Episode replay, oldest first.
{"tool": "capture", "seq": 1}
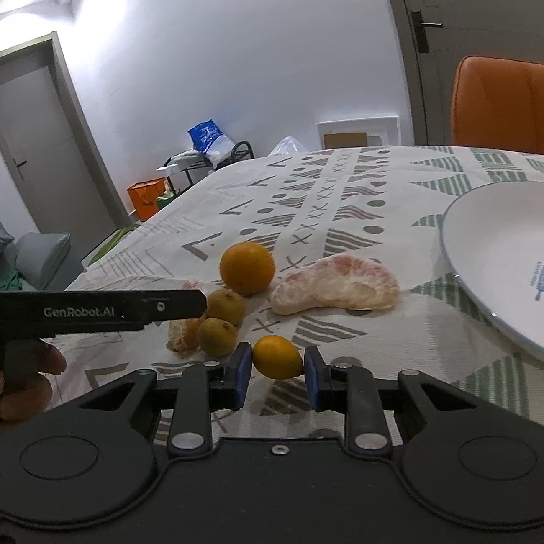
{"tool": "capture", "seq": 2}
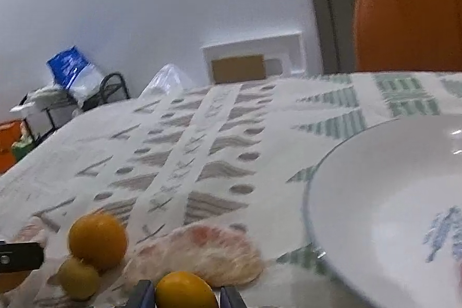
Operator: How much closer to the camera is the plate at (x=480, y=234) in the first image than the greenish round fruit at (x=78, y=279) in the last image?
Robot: 38 millimeters
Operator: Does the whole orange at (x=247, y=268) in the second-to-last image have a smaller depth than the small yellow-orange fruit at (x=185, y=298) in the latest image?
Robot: no
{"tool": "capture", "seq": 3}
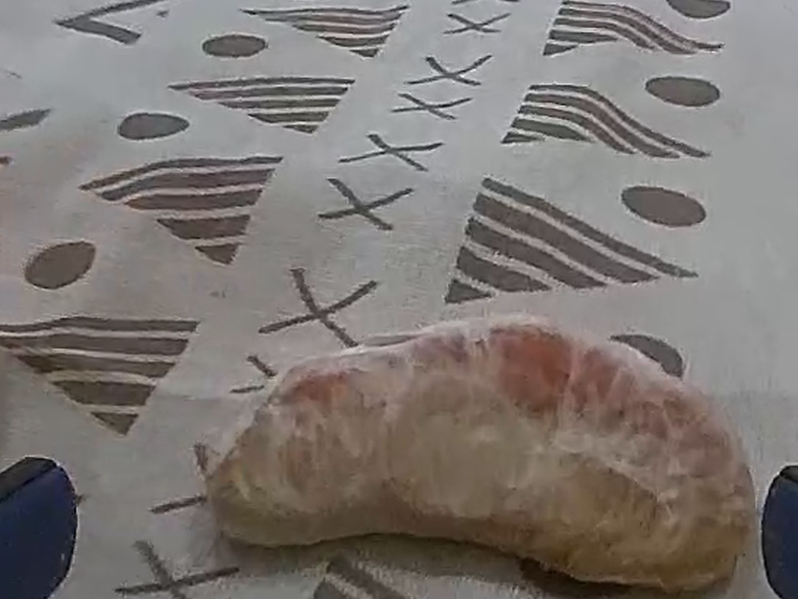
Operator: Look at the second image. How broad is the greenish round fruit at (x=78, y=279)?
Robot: roughly 29 millimeters
